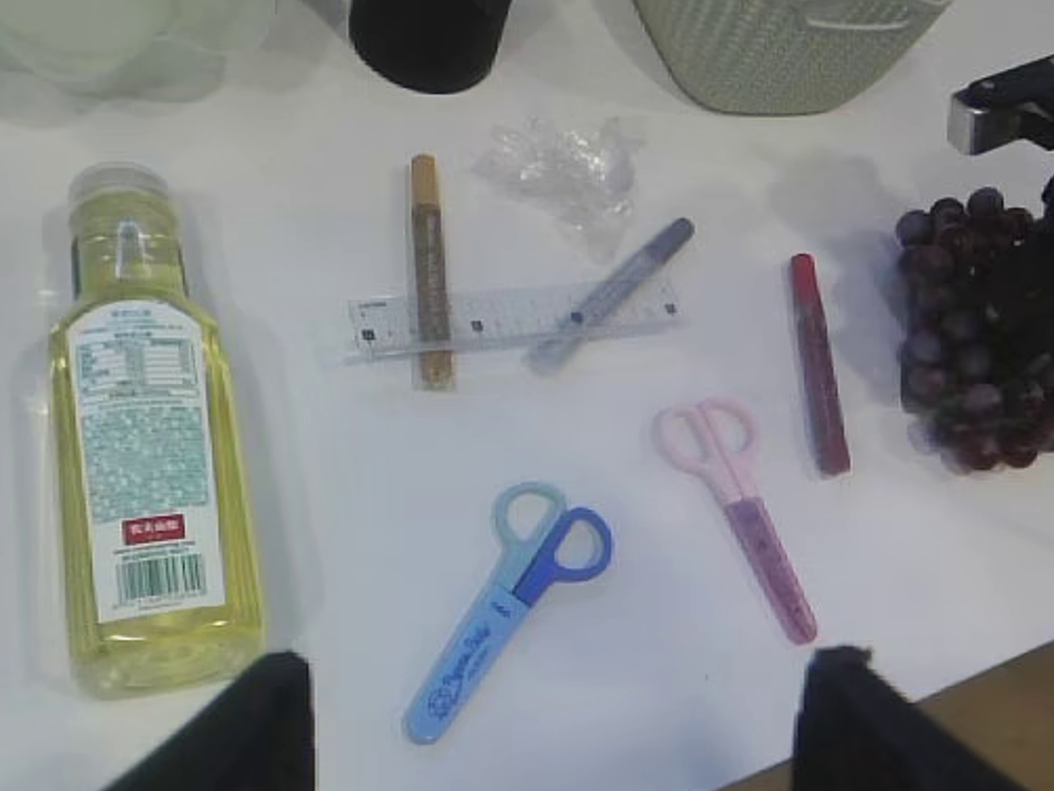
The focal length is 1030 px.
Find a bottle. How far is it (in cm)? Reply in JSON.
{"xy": [156, 525], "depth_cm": 33.3}
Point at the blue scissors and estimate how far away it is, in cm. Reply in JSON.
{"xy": [530, 567], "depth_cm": 42.4}
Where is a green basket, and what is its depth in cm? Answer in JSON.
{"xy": [744, 45], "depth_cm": 54.8}
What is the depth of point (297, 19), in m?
0.54
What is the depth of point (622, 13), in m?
0.61
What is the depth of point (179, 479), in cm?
34.2
